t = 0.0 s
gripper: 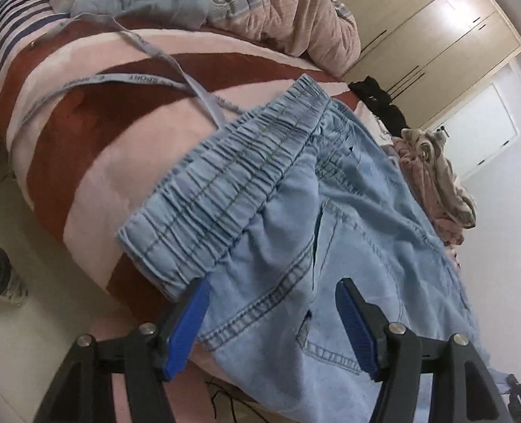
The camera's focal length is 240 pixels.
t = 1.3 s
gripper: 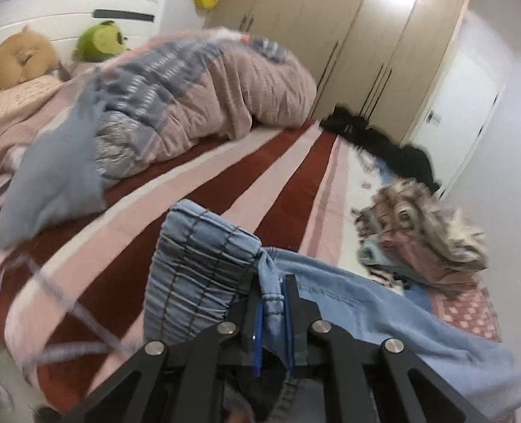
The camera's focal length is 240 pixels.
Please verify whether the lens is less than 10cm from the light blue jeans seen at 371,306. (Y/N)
N.
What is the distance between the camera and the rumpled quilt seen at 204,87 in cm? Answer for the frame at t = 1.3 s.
Approximately 47.6cm.
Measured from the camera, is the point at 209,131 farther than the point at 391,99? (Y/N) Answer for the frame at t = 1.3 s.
N.
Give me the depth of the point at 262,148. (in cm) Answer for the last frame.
Approximately 67.2cm.
